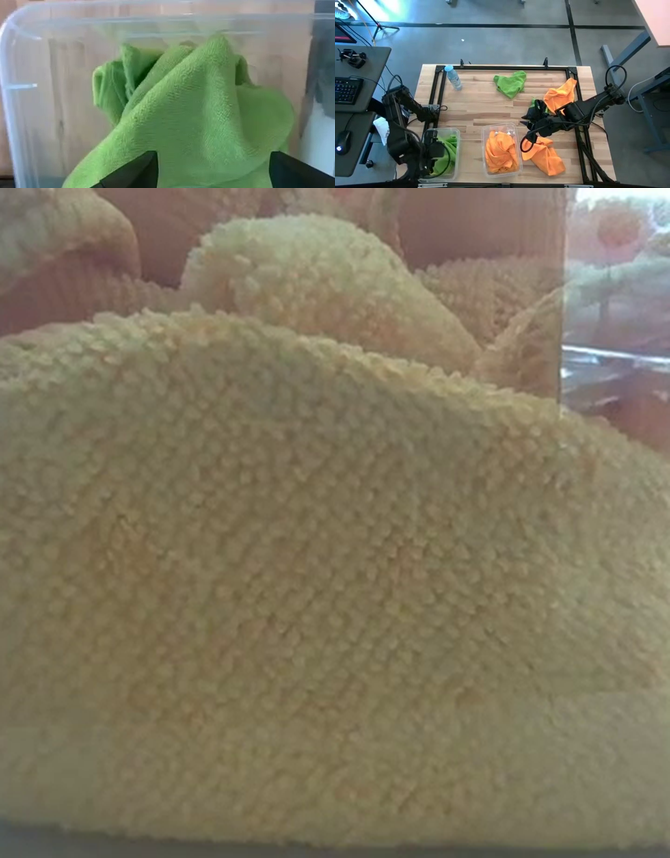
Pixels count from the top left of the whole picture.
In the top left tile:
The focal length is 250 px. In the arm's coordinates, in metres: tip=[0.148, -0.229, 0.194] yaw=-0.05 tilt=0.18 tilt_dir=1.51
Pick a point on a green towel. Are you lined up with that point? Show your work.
Green towel: at (192, 112)
Going straight down, the gripper lands at: (207, 127)
Offset right in the image ~ -0.011 m
Offset up in the image ~ 0.012 m
Image right, in the arm's axes = (cos(yaw), sin(yaw)) = (cos(-0.05), sin(-0.05)) = (0.999, -0.050)
Image up, in the arm's axes = (-sin(yaw), cos(yaw)) = (0.050, 0.999)
Move = offset right * image right + offset up * image up = -0.011 * (0.999, -0.050) + 0.012 * (0.050, 0.999) = (-0.010, 0.013) m
New position = tip + move = (0.148, -0.229) + (-0.010, 0.013) = (0.138, -0.216) m
Length of the move = sqrt((-0.010)**2 + 0.013**2) = 0.016 m
Lined up (within 0.02 m)? 0.016 < 0.02, so yes
